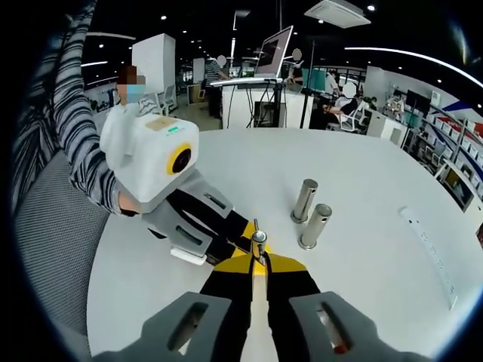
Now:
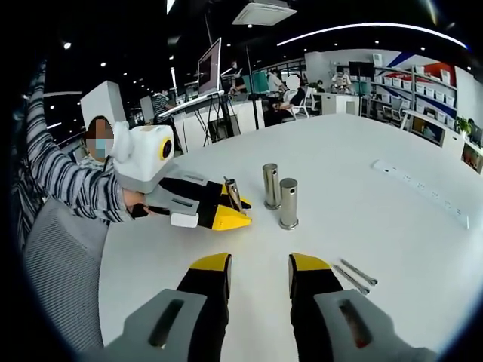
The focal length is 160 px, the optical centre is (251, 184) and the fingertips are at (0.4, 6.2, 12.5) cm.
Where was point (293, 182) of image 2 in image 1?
[329, 210]
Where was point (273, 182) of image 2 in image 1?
[308, 199]
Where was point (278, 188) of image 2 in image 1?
[311, 208]
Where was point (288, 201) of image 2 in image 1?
[316, 226]
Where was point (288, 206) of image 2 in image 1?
[314, 229]
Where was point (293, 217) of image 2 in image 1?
[314, 240]
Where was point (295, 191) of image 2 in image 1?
[327, 220]
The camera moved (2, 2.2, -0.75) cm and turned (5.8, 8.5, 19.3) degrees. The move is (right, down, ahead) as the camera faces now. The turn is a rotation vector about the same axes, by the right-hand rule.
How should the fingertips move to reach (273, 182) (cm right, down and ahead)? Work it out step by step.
Same point in image 1: (308, 199)
Lens distortion: small
Corrected for the turn = (308, 199) rotated by (-5.8, -8.5, -19.3) degrees = (287, 199)
Disparity in y = 199 − 182 = 17 px
Pixels from centre = 199 − 184 = 15 px
Depth = (focal length × move down − pixels from centre × move ahead) / disparity = (160 × 2.2 − 15 × (-0.75)) / 17 = (352 − (-11.25)) / 17 = 363.25 / 17 = 21.4 cm
Right of the camera = (x − centre x) × depth / focal length = (273 − 251) × 21.4 / 160 = 2.9 cm
Down from the camera = (y − centre y) × depth / focal length = (182 − 184) × 21.4 / 160 = -0.3 cm
Offset = (right, down, depth) − fingertips = (2.9, -0.3, 21.4) − (0.4, 6.2, 12.5) = (2.5, -6.5, 8.9) cm
If I closed now, would that point be between the fingertips? no
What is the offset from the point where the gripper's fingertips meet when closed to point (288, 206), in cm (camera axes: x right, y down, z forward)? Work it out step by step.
Same point in image 1: (314, 229)
Lens distortion: too large to triangulate
Depth ≈ 17.7 cm
Right of the camera = (x − centre x) × depth / focal length = (288 − 251) × 17.7 / 160 = 4.1 cm
Down from the camera = (y − centre y) × depth / focal length = (206 − 184) × 17.7 / 160 = 2.4 cm
Offset = (right, down, depth) − fingertips = (4.1, 2.4, 17.7) − (0.4, 6.2, 12.5) = (3.7, -3.8, 5.2) cm
If I closed now, would that point be between the fingertips? no
